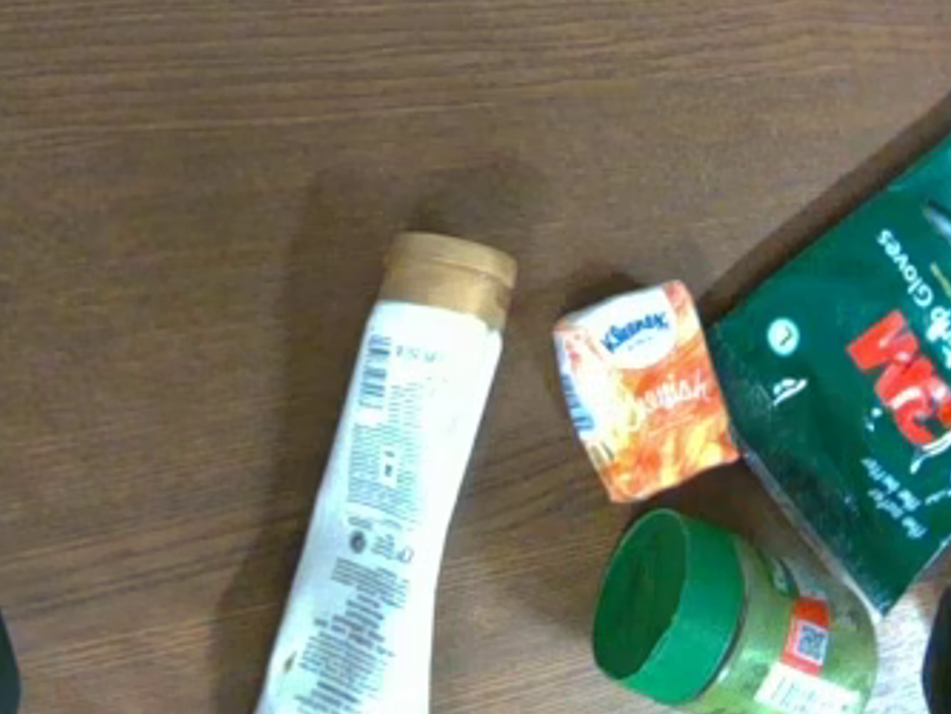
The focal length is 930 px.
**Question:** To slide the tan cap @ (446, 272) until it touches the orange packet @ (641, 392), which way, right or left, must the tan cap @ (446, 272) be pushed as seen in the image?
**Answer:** right

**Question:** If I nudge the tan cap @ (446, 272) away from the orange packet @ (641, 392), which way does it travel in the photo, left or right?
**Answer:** left

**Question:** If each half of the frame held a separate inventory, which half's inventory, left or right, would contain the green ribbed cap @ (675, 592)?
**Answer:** right

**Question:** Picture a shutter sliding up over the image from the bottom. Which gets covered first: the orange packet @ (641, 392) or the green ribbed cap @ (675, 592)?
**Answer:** the green ribbed cap

